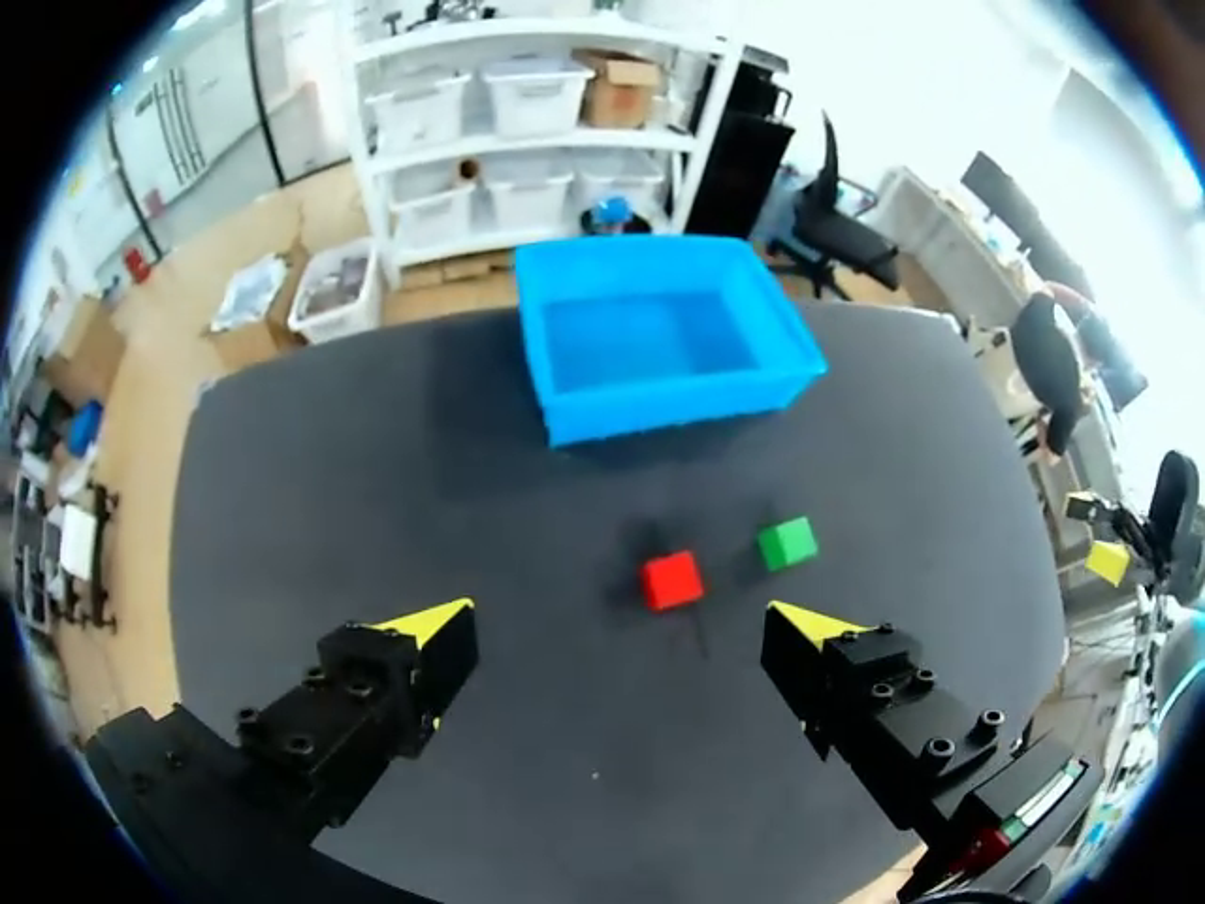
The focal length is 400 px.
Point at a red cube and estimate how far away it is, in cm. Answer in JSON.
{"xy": [673, 577], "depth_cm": 24.5}
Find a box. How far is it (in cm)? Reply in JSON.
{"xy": [669, 405], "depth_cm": 28.8}
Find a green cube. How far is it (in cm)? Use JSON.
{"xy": [787, 543], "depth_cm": 26.7}
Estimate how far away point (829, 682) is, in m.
0.067
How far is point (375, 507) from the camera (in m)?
0.253
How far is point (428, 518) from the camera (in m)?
0.259
